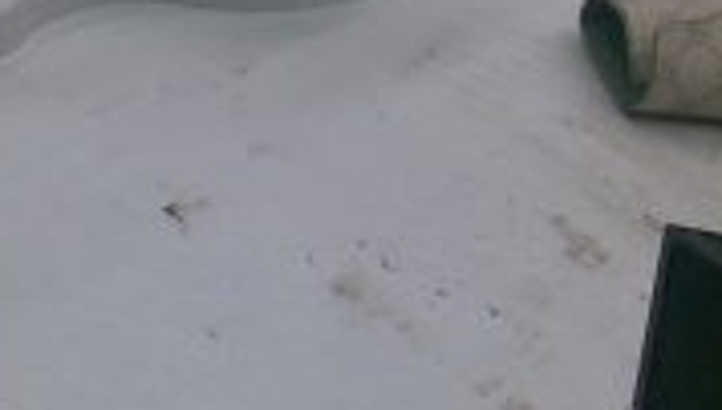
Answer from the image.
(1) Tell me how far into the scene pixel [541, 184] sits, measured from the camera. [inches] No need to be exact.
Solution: 11
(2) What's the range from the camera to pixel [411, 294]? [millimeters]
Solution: 232
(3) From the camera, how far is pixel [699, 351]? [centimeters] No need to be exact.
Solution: 10
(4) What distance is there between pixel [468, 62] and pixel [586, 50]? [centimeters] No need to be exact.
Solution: 5
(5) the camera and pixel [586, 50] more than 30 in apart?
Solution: No.
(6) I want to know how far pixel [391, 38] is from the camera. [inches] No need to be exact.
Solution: 13
